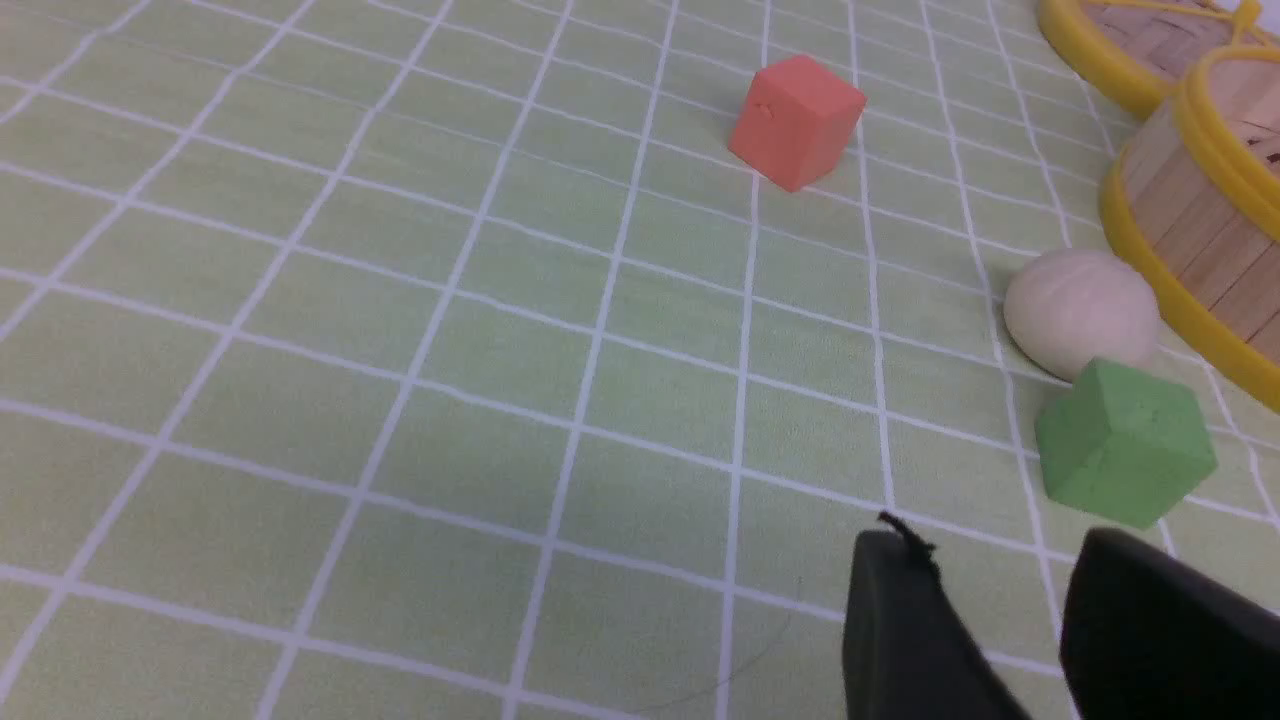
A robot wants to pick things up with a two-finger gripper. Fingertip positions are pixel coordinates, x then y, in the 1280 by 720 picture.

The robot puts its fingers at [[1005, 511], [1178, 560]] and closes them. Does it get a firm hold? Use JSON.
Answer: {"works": false, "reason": "misses"}

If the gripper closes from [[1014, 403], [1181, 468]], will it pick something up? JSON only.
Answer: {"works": true}

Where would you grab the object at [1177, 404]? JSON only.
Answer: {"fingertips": [[1051, 364], [1127, 553]]}

